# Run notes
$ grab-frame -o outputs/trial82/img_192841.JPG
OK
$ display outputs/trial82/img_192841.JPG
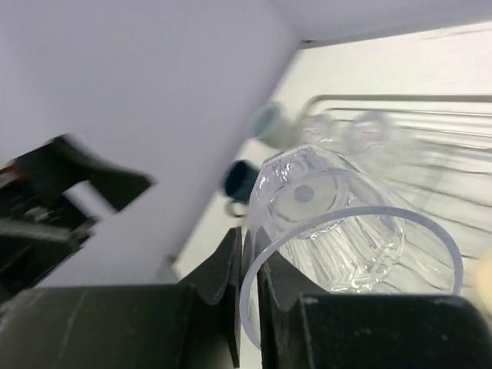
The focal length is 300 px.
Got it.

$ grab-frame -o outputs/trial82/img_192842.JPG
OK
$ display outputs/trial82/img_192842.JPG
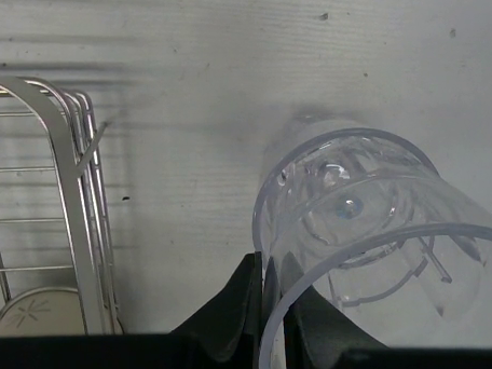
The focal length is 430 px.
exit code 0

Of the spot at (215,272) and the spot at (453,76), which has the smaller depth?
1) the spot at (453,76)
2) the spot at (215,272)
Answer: 1
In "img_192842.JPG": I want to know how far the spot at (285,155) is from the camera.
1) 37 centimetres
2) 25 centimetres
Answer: 2
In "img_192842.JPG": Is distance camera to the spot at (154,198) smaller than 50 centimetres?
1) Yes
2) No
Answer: 1
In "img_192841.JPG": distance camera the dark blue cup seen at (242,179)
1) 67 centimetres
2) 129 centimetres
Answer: 1
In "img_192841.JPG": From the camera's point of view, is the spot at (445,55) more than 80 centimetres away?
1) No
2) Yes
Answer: 1
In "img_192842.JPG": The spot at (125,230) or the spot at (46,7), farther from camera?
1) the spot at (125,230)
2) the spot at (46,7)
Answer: 1
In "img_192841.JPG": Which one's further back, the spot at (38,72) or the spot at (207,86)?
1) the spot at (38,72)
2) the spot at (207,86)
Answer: 2
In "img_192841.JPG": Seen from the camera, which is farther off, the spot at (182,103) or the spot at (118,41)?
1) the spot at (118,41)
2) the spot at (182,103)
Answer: 2
